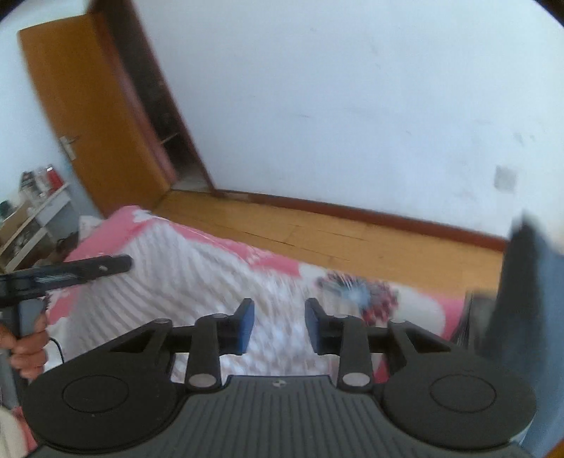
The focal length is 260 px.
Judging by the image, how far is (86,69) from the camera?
1.13 metres

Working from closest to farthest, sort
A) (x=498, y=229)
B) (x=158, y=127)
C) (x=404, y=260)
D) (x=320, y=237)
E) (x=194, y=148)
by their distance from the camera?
(x=498, y=229) → (x=404, y=260) → (x=320, y=237) → (x=194, y=148) → (x=158, y=127)

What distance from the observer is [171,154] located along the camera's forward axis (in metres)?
2.14

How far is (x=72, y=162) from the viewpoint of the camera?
4.200 feet

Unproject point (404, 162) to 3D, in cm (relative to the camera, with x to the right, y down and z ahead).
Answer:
(42.1, -26.4, 78.6)

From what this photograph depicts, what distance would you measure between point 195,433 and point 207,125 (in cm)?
150.4

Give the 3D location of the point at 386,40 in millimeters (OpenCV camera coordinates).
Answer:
(316, -593, 560)

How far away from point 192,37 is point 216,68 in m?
0.25

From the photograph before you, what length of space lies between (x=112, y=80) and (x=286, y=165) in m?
1.51

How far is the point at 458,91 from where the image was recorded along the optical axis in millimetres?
521

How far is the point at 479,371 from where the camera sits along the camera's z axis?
0.05 metres

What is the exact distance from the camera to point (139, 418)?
0.130 feet

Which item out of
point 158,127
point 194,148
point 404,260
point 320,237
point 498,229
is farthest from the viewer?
point 158,127

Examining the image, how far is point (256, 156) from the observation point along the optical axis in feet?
4.04

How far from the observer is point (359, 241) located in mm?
1116

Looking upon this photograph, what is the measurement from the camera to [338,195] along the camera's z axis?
41.81 inches

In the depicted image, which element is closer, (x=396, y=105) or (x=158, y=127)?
(x=396, y=105)

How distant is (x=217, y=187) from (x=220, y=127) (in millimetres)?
449

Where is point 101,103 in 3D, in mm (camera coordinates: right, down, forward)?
(-1252, -964, 1335)

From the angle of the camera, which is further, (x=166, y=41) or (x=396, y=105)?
(x=166, y=41)

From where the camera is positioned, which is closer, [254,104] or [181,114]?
[254,104]

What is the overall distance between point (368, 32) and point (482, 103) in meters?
0.40

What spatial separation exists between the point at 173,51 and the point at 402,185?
4.472ft
